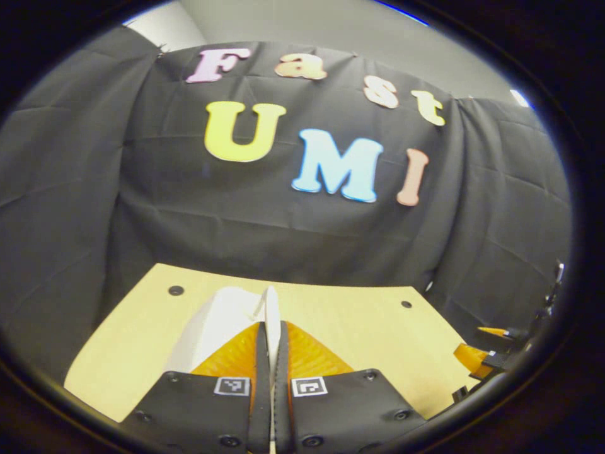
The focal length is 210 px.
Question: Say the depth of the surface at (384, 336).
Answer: 22.8 in.

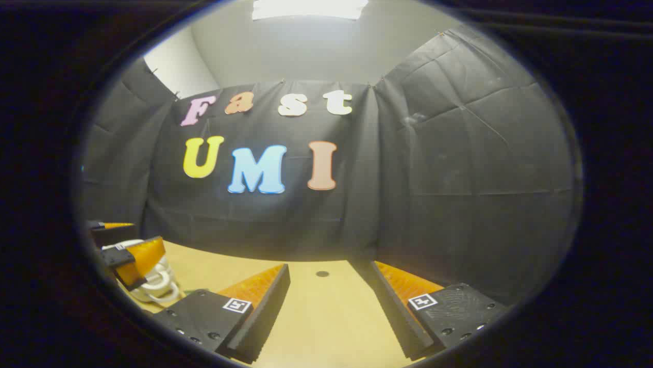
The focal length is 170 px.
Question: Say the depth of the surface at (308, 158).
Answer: 35.6 in.

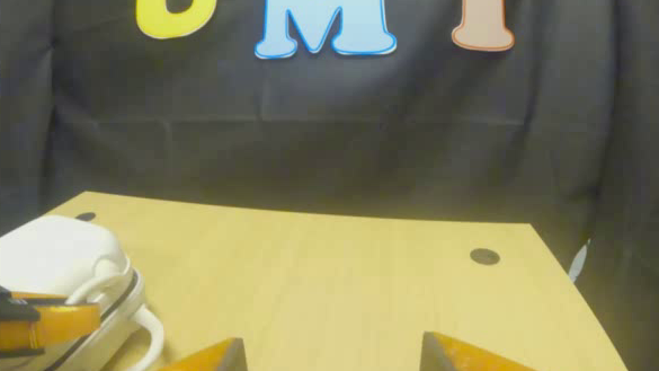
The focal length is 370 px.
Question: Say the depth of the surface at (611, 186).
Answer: 25.6 in.

